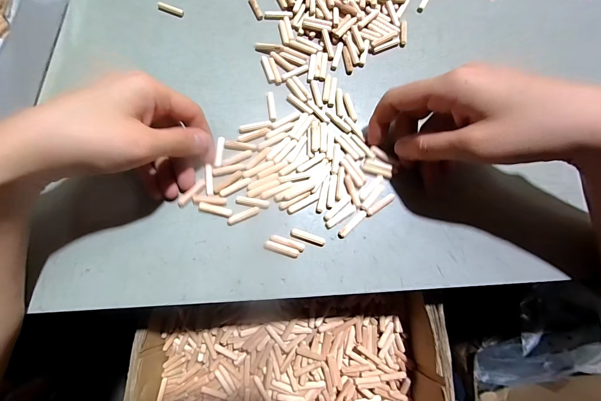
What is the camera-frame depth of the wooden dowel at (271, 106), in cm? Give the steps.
Opposite edges: (269, 91), (273, 121)
True span across the view ≈ 2.9 cm
Apparent span = √((273 - 269)² + (121 - 91)²) = 30 px
Focal length ≈ 290 px
Distance from the camera = focal length · true span / apparent span = 290 · 2.9 / 30 = 28.0 cm
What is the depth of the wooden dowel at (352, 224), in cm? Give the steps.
Opposite edges: (338, 237), (365, 211)
True span across the view ≈ 3.1 cm
Apparent span = √((365 - 338)² + (237 - 211)²) = 37 px
Distance from the camera = focal length · true span / apparent span = 290 · 3.1 / 37 = 24.3 cm
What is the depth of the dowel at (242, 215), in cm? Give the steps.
Opposite edges: (227, 222), (260, 208)
True span across the view ≈ 3.1 cm
Apparent span = √((260 - 227)² + (222 - 208)²) = 36 px
Distance from the camera = focal length · true span / apparent span = 290 · 3.1 / 36 = 25.0 cm
